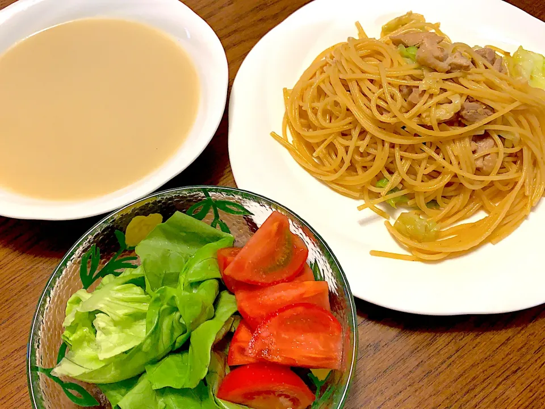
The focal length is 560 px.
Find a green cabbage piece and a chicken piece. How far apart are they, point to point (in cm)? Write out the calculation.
Green cabbage piece: at (416, 227), depth ≈ 39.9 cm
Chicken piece: at (415, 38), depth ≈ 43.3 cm
Difference in the image plane ≈ 14.6 cm
Depth difference = 43.3 − 39.9 = 3.4 cm
Distance = √(difference in the image plane² + depth difference²) = √(14.6² + 3.4²) = 15.0 cm
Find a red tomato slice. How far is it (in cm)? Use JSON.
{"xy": [299, 338], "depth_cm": 28.1}
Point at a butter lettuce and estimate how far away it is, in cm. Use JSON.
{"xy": [149, 307], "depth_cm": 29.2}
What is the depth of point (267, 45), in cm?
46.4
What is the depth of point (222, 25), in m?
0.521
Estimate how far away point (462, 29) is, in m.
0.480
